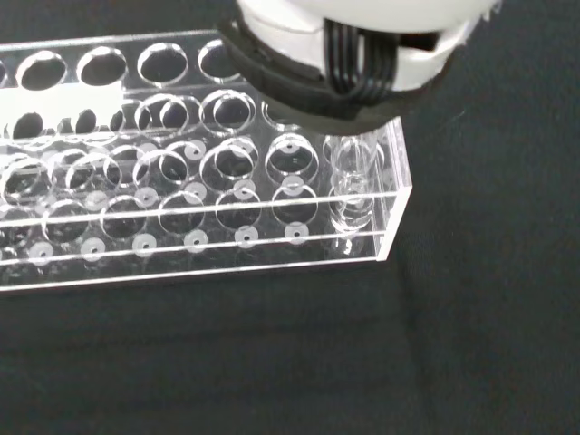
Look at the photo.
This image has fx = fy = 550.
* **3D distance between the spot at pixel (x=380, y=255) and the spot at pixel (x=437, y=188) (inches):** 2
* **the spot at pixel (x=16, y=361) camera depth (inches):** 10
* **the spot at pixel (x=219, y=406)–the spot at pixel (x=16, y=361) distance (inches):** 4
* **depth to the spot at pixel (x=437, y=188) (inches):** 11
